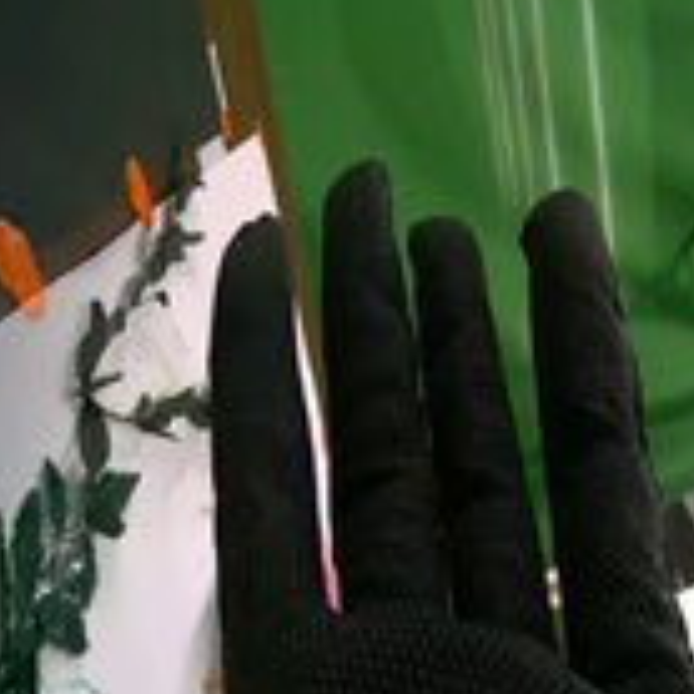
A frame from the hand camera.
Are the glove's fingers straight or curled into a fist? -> Mostly straight.
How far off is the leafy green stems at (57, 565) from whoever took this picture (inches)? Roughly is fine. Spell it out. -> Eight inches
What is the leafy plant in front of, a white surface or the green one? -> The white surface.
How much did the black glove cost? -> Can't tell from the photo.
